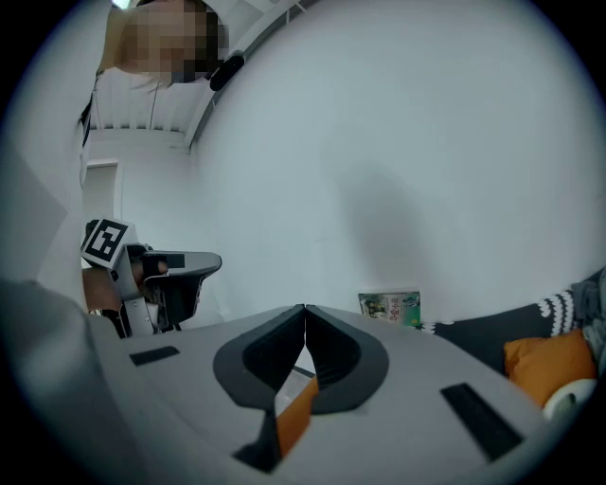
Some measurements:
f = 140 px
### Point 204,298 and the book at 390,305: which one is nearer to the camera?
The book at 390,305 is closer to the camera.

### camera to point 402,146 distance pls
Depth: 35.1 cm.

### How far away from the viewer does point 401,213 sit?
Looks like 39.6 cm.

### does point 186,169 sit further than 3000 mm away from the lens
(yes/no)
no

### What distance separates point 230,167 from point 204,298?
Somewhere around 151.8 cm.

